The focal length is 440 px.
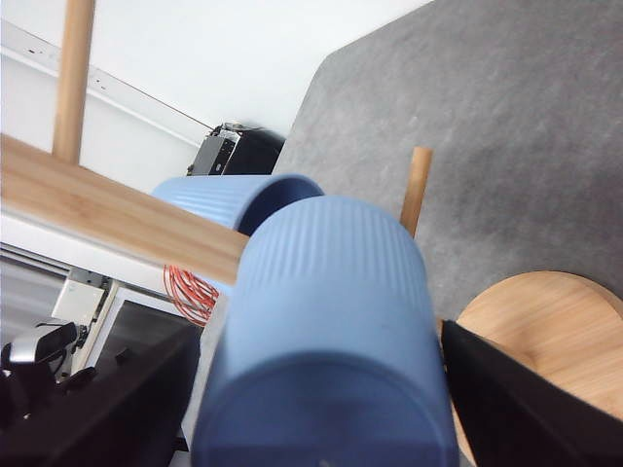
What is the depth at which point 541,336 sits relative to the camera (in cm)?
29.5

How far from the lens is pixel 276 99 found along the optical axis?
1365 mm

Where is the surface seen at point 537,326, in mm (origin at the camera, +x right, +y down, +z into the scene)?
(147, 64, 299)

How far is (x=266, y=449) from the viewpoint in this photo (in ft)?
0.298

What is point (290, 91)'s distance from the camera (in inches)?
49.46

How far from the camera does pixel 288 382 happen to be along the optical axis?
89 millimetres

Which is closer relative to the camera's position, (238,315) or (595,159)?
(238,315)

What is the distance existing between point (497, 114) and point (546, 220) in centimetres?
13.9

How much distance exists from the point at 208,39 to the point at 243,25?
209 mm

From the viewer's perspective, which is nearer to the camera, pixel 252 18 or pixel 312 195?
pixel 312 195

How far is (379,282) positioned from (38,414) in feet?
0.246

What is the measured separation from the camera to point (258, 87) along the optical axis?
4.402 ft

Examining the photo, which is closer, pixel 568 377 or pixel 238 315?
pixel 238 315

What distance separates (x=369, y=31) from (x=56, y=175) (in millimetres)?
746

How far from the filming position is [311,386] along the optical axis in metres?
0.089

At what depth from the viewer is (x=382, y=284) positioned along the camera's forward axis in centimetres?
10.9

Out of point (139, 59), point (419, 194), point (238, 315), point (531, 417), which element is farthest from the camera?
point (139, 59)

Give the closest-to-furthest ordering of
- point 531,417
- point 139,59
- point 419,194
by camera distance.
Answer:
point 531,417, point 419,194, point 139,59

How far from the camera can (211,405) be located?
0.091 m

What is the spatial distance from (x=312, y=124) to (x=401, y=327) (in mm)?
781

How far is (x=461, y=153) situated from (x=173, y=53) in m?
1.234

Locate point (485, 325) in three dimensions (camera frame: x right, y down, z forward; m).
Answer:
(0.125, 0.071, 0.334)

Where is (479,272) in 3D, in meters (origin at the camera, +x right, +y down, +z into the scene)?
(0.136, 0.035, 0.376)
